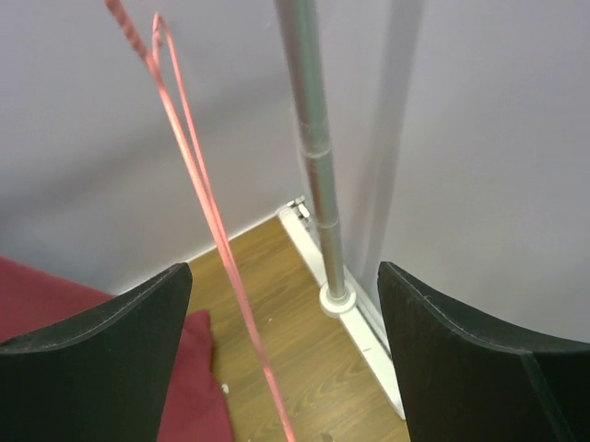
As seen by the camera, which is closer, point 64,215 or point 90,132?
point 90,132

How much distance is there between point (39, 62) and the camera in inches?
12.68

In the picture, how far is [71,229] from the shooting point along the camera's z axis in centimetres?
47.5

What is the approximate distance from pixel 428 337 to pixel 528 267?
19.1cm

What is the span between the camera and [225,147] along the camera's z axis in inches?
19.73

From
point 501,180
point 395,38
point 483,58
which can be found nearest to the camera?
point 483,58

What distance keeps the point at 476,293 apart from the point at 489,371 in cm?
28.0

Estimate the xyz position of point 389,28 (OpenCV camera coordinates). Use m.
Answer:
(0.063, -0.134, 0.246)

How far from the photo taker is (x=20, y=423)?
61 millimetres

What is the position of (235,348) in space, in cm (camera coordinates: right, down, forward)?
(-9.4, 19.1, 54.8)

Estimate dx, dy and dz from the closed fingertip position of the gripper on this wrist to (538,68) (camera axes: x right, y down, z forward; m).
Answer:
(0.121, -0.093, 0.021)

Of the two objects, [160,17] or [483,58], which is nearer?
[483,58]

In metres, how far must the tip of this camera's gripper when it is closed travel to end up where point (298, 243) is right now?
0.465

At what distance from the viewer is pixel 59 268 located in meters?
0.513

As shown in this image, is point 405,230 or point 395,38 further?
point 405,230

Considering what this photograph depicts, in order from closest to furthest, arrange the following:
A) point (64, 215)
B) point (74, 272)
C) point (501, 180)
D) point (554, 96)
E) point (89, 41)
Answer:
point (554, 96) → point (501, 180) → point (89, 41) → point (64, 215) → point (74, 272)

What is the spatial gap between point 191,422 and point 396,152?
1.445ft

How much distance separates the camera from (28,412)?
61 millimetres

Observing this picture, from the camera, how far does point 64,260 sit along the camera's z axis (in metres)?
0.506

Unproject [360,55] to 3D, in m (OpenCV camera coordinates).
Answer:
(0.051, -0.135, 0.291)

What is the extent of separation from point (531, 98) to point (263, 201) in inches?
19.13

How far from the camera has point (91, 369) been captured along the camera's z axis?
7.7 centimetres

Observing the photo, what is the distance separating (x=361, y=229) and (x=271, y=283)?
0.628 ft

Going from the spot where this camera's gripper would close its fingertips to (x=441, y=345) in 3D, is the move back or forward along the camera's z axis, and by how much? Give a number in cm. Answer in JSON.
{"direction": "back", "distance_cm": 6.7}

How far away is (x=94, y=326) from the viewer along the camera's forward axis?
8.4cm

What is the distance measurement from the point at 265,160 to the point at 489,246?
0.372 metres

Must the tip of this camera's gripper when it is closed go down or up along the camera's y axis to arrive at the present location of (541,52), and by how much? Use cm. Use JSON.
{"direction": "up", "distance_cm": 9.9}
